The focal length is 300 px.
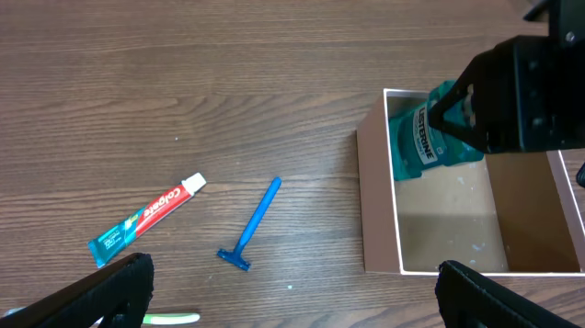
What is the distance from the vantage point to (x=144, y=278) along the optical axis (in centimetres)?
9.1

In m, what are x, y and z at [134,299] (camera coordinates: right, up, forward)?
(-0.046, -0.039, 0.086)

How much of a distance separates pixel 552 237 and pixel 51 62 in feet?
2.160

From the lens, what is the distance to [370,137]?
35.0cm

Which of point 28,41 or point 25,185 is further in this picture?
point 28,41

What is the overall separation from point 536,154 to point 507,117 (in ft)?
0.719

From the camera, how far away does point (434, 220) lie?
380mm

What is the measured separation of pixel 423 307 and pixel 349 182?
16.9 cm

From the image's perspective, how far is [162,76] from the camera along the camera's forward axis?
1.371 feet

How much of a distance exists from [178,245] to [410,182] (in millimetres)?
301

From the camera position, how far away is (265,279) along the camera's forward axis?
0.342 metres

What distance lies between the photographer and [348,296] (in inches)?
13.49

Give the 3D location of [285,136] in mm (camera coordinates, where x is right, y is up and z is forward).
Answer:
(-9, 37, 402)

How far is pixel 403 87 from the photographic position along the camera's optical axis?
0.442 metres

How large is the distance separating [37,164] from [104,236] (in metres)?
0.133

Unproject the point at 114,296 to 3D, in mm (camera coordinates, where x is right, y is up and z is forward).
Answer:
(-46, -34, 76)

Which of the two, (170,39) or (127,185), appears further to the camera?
(170,39)

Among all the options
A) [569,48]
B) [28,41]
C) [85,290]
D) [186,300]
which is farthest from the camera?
[28,41]

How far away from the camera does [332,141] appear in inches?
15.93

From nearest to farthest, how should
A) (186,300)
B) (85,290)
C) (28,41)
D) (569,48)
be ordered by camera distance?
1. (85,290)
2. (569,48)
3. (186,300)
4. (28,41)

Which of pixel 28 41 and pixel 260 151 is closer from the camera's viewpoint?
pixel 260 151

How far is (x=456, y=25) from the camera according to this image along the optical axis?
49.0cm

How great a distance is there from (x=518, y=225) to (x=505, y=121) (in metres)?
0.255
